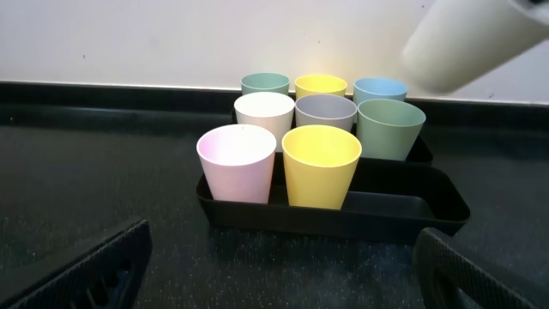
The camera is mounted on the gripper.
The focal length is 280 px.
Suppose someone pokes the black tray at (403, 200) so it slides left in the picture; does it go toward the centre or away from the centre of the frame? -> toward the centre
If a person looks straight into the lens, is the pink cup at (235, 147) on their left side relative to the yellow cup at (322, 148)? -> no
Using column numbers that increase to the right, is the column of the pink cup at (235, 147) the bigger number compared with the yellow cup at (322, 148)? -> no
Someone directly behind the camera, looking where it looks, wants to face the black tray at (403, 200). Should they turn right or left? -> right
